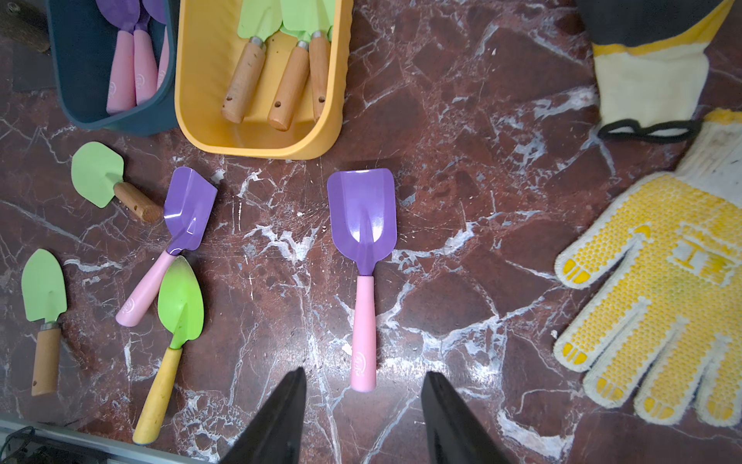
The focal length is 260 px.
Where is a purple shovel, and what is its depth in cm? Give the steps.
Location: (191, 194)
Edges: (145, 312), (199, 175)
Size in pixels = √((199 - 145)² + (312 - 175)²) = 147 px
Physical size ≈ 18.0 cm
Distance = focal length · physical size / size in pixels = 260 · 18.0 / 147 = 31.8 cm
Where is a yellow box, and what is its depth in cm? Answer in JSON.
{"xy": [210, 42], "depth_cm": 27.7}
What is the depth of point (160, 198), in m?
0.345
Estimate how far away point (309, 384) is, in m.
0.297
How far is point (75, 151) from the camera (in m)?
0.380
